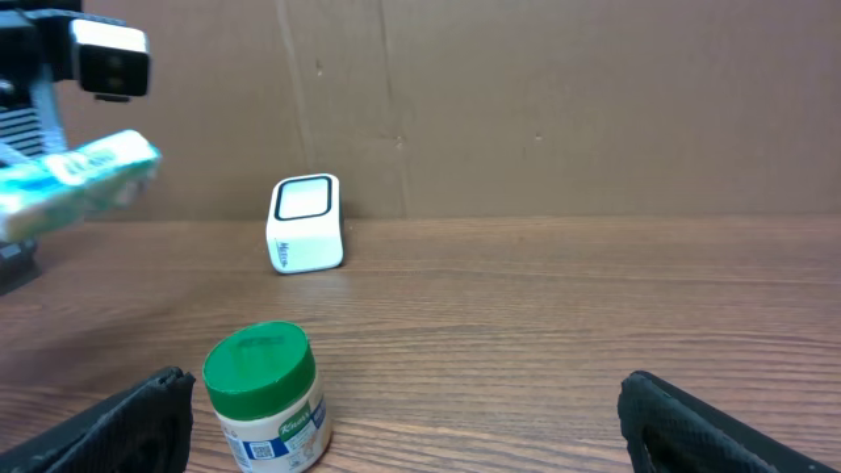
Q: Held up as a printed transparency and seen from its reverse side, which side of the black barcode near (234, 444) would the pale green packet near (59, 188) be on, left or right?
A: right
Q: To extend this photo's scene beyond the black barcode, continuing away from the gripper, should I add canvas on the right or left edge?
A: left
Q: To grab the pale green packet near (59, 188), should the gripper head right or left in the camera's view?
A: left
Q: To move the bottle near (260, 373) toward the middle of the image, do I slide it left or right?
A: right
